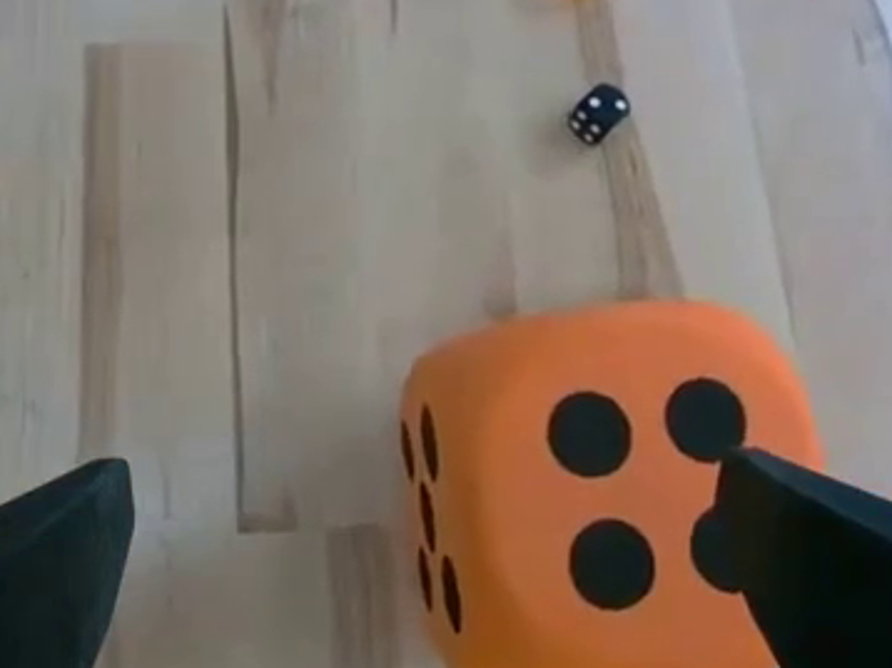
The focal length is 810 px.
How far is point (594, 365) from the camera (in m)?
0.164
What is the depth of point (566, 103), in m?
0.267
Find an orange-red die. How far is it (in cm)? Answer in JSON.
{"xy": [579, 412], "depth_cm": 16.1}
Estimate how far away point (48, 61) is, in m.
0.254
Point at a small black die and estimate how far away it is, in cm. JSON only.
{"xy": [601, 108], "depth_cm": 25.2}
